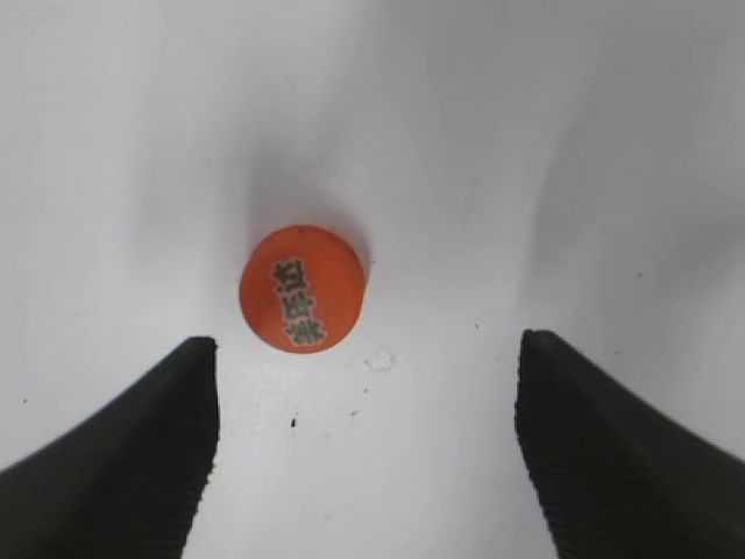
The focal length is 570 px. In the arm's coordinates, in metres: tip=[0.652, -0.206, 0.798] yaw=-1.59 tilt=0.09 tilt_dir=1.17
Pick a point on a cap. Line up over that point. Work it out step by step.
Cap: at (304, 288)
Where the gripper would land: (375, 322)
Gap right in the image ≈ -0.015 m
Gap up in the image ≈ 0.015 m
Image right, in the arm's axes = (cos(yaw), sin(yaw)) = (cos(-1.59), sin(-1.59)) = (-0.019, -1.000)
Image up, in the arm's axes = (-sin(yaw), cos(yaw)) = (1.000, -0.019)
Move = gap right × image right + gap up × image up = -0.015 × (-0.019, -1.000) + 0.015 × (1.000, -0.019) = (0.015, 0.015) m
New position = tip + move = (0.652, -0.206) + (0.015, 0.015) = (0.667, -0.191) m
Distance to move = √(0.015² + 0.015²) = 0.021 m
Lined up before the move (within 0.02 m)? 0.021 ≥ 0.02, so no
